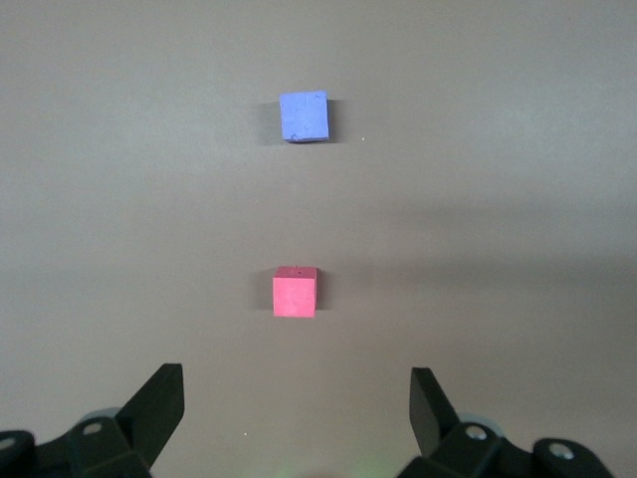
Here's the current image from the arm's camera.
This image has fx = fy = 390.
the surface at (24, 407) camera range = 67.2cm
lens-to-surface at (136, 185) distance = 58.8cm
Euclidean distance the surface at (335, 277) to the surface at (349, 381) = 18.3cm
